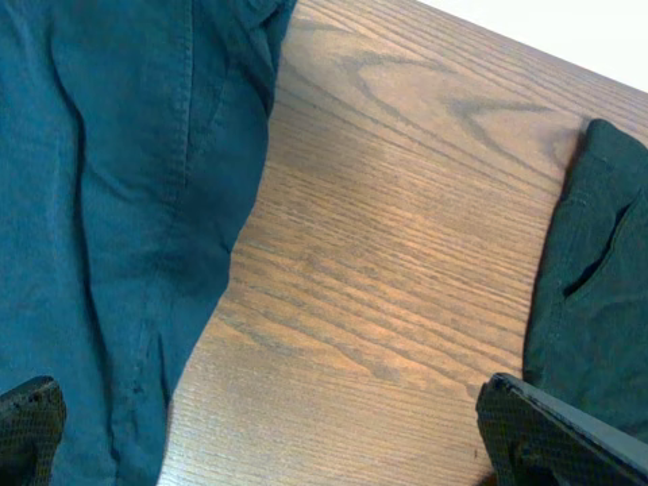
Would turning the camera right reduce the error in centring the navy garment at (51, 122)? No
Suppose the cloth at (613, 357) gets flicked horizontally so it leaves the picture as soon as possible. Does it go right or left? Right
